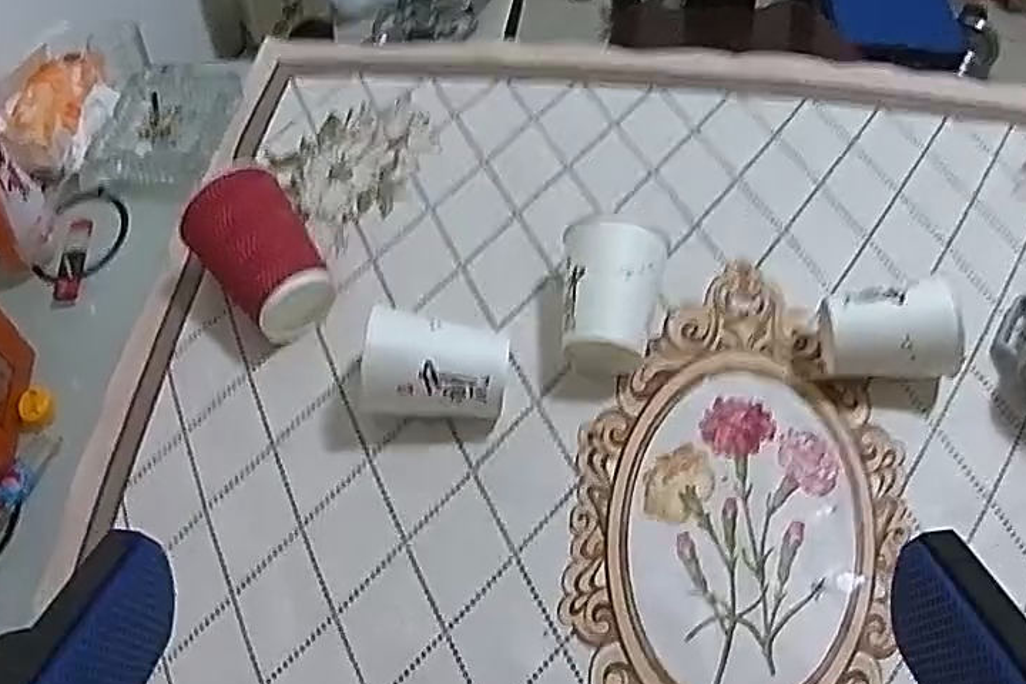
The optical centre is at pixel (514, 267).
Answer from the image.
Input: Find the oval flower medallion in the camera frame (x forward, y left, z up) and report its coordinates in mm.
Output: (511, -132, -152)
